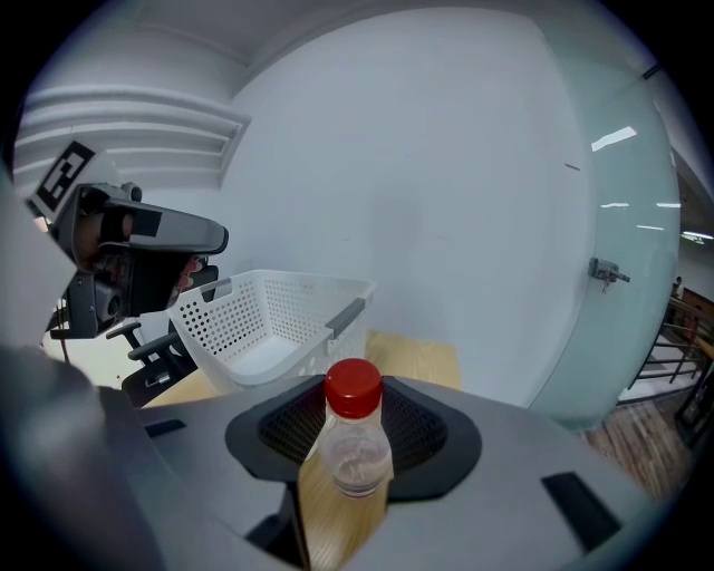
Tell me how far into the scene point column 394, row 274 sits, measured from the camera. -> Roughly 0.767 meters.
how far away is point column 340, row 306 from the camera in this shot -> Somewhere near 0.349 meters.
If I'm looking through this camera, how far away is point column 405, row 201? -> I'd estimate 0.650 meters.
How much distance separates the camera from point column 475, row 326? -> Estimated at 0.672 meters.
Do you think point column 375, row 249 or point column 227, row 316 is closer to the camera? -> I'd say point column 227, row 316.
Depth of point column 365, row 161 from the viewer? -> 0.656 meters.
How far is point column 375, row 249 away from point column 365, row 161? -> About 0.414 meters apart.
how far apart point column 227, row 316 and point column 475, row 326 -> Somewhere around 0.930 meters.
